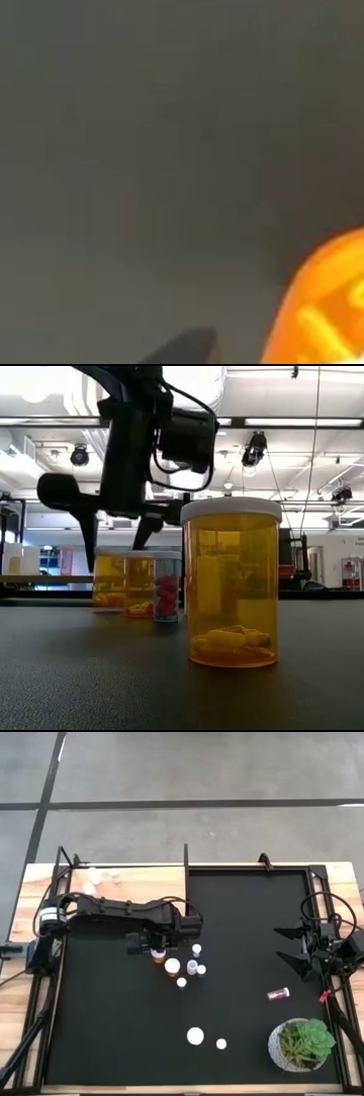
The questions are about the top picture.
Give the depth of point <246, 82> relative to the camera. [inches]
Around 5.5 inches.
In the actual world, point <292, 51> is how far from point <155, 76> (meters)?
Around 0.024 meters.
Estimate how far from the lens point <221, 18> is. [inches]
Around 5.5 inches.
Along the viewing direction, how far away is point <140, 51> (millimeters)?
Around 144 millimeters.
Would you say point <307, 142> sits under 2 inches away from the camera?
No.
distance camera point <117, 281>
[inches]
Around 6.1 inches.
